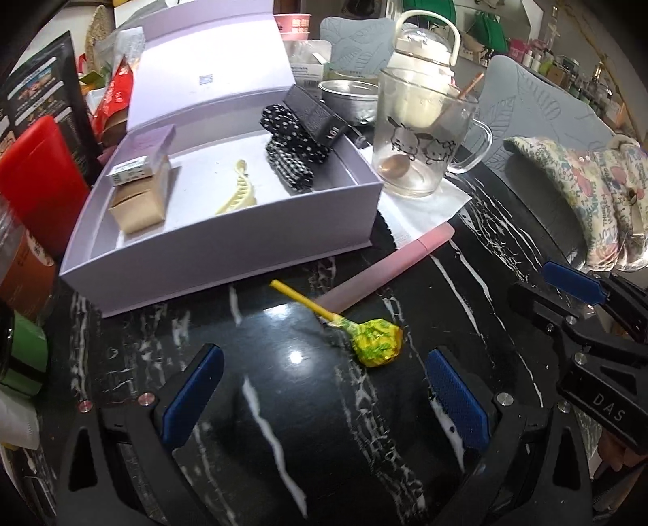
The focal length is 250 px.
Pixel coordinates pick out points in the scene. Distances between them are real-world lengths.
1. How far is the point at x=446, y=340 to the point at x=460, y=218?
About 12.8 centimeters, straight-line.
2. distance from camera to the point at x=177, y=392?
Somewhere near 7.0 centimeters.
3. Checking: how far is the point at x=215, y=216 from my camera right now?
Maybe 11.6 centimeters.
4. Can you tell me whether the point at x=322, y=263 or the point at x=446, y=340 is closer to the camera?
The point at x=446, y=340.
5. For the log: distance between the point at x=322, y=263 and the point at x=215, y=216?
8.2 centimeters
6. Identify whichever of the point at x=394, y=173 and the point at x=371, y=474 lies farther from the camera.
My answer is the point at x=394, y=173.
7. Distance, the point at x=394, y=173 to the point at x=371, y=474?
Close to 22.2 centimeters.
